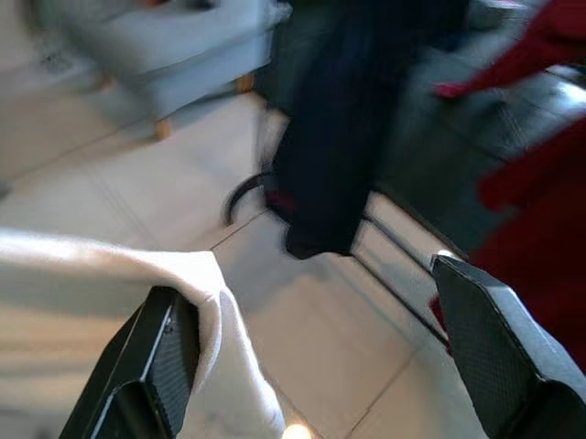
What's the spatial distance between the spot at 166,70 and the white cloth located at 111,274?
944mm
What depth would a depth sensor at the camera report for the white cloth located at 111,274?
86mm
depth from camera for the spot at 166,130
1114mm
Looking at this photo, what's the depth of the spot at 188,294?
84mm
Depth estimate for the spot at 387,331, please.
920mm
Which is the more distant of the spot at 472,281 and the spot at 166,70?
The spot at 166,70
